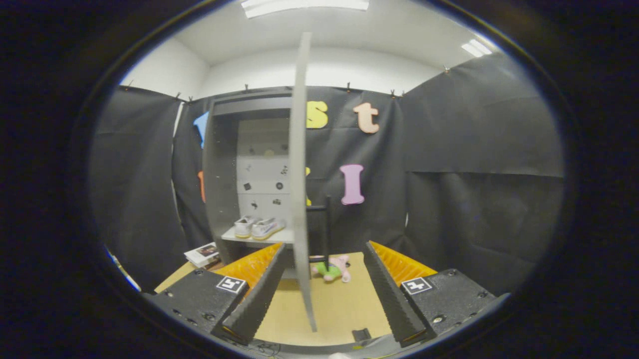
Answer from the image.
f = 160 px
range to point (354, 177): 1049 millimetres
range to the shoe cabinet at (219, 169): 560 millimetres
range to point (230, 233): 568 millimetres
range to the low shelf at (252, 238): 542 millimetres
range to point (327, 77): 1006 millimetres
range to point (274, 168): 724 millimetres
